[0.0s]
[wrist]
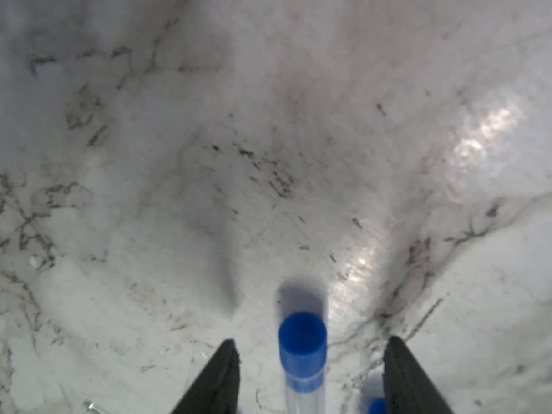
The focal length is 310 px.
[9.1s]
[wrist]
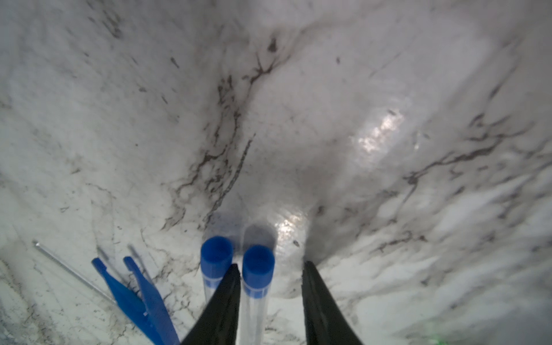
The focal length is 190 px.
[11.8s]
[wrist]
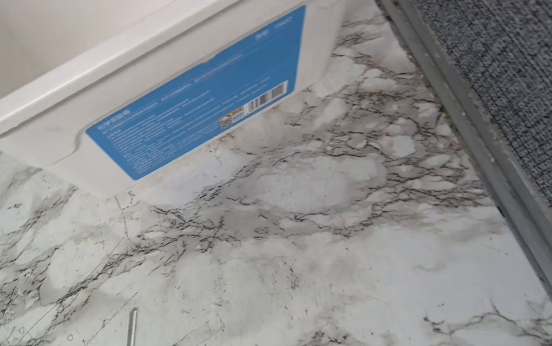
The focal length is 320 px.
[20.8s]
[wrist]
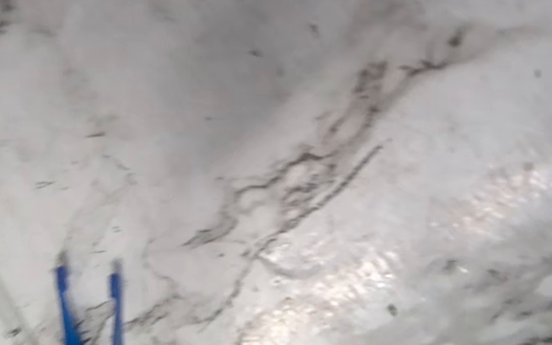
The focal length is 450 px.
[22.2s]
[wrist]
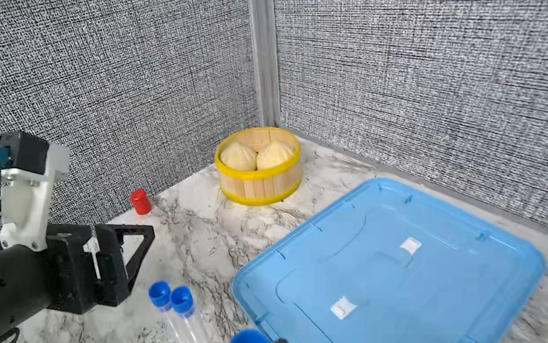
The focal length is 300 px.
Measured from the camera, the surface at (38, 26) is 42.9 cm away.
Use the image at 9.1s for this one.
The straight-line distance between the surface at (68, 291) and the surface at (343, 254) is 20.1 cm.
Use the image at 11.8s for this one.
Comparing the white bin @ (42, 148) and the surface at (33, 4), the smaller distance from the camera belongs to the white bin @ (42, 148).
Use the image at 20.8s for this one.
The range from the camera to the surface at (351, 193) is 14.8 cm.
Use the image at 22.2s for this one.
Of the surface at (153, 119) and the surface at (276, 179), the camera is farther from the surface at (153, 119).
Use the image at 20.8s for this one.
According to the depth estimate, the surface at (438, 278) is 15.4 cm from the camera.
